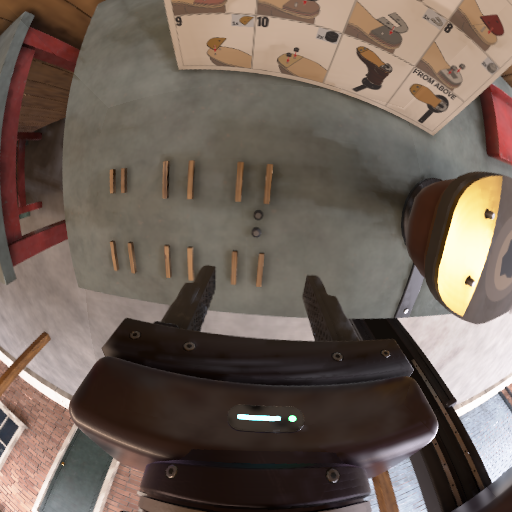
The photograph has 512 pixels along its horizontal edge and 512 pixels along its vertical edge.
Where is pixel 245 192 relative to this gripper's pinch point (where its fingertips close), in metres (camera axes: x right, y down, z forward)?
(-0.018, -0.109, 0.137)

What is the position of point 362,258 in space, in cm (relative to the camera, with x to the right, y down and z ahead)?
(17.5, 0.4, 33.0)

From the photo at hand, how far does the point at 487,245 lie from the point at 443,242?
0.045 metres

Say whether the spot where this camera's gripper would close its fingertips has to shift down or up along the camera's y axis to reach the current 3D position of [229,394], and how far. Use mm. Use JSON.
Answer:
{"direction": "down", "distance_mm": 17}

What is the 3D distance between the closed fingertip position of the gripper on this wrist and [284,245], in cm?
17.2

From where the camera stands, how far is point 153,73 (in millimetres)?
230

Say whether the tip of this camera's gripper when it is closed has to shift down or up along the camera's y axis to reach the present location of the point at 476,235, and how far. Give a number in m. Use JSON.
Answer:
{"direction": "up", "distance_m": 0.031}

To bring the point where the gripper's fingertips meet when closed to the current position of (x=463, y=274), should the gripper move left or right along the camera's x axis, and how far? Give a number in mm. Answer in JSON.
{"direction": "right", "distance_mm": 113}

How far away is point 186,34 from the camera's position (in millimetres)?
165

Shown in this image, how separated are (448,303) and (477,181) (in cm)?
6.9

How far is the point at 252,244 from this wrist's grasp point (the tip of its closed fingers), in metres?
0.168

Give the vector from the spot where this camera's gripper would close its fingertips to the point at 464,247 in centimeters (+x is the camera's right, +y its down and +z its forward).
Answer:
(10.6, -2.4, -8.5)

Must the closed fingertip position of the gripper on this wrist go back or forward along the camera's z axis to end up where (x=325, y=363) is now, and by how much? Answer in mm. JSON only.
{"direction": "back", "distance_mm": 99}

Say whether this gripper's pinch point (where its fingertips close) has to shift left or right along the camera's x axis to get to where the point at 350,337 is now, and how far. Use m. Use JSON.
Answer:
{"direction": "right", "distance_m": 0.042}

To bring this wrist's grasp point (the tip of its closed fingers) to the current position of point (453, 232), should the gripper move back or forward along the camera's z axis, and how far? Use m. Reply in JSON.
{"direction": "back", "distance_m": 0.088}

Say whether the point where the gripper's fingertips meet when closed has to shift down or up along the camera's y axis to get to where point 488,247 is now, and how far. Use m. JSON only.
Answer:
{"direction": "up", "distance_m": 0.025}

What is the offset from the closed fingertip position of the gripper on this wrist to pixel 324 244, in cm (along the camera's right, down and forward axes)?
(10.2, -3.7, 16.1)

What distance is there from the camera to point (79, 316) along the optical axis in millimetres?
1374

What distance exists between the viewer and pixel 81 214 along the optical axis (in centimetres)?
31.2

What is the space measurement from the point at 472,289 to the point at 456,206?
6.1cm
